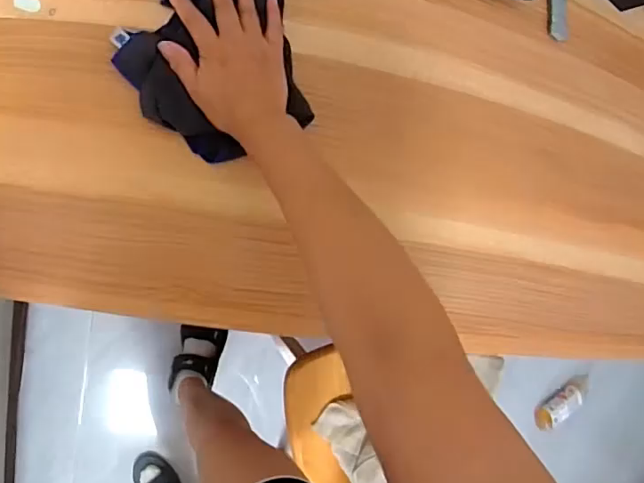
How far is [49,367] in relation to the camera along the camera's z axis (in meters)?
1.155

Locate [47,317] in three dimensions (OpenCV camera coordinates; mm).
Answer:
(-630, 182, 1145)

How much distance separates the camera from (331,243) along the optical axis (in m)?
0.402

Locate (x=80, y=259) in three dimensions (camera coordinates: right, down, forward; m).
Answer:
(-0.223, 0.017, 0.473)

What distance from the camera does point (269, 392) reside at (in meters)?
1.335

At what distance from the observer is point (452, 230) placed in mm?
592

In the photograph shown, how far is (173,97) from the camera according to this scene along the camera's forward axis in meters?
0.484

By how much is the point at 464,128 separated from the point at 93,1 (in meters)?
0.410

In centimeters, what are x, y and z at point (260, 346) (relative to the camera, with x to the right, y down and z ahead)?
(-14.2, 24.8, 128.6)

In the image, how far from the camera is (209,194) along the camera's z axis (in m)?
0.503

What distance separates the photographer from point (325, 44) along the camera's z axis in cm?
53.4

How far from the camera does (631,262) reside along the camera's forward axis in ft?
2.137

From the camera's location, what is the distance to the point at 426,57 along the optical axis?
0.573 meters
